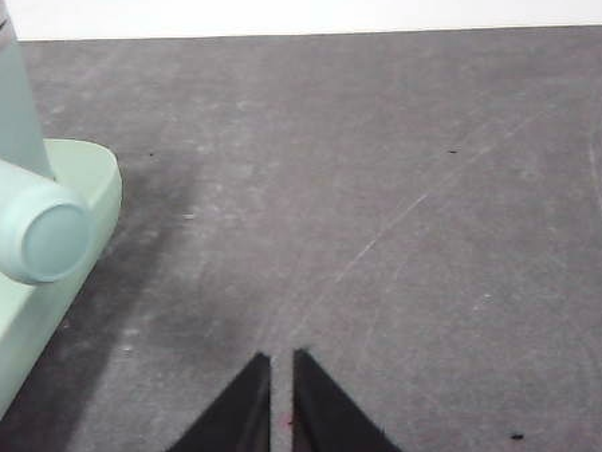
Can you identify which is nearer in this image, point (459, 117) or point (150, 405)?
point (150, 405)

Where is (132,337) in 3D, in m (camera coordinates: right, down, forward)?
(-0.084, 0.055, 0.297)

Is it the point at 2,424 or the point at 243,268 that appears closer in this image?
the point at 2,424

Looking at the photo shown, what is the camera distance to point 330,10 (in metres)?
0.678

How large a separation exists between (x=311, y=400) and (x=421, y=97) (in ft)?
1.532

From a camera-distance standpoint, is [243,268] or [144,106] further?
[144,106]

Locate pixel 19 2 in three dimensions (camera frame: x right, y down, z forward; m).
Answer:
(-0.324, -0.258, 0.689)

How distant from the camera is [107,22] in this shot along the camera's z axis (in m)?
0.696

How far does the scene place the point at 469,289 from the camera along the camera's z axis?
1.050 feet

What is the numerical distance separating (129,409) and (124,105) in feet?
1.145

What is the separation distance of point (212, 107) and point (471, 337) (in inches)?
12.82

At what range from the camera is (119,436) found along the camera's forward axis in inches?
9.82

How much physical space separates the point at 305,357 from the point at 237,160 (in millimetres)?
343

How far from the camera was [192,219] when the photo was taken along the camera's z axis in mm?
383

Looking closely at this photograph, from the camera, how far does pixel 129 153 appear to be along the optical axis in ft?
1.516

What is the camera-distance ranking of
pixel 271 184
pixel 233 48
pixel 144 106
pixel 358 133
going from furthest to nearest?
pixel 233 48 > pixel 144 106 > pixel 358 133 > pixel 271 184

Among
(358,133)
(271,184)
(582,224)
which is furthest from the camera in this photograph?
(358,133)

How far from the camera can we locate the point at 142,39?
2.286 feet

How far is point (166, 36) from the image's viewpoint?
2.305ft

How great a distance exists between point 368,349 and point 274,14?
499mm

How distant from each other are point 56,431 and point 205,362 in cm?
6.9

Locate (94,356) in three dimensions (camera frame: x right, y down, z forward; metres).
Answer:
(-0.099, 0.062, 0.287)

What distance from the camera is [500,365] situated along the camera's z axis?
10.87 inches
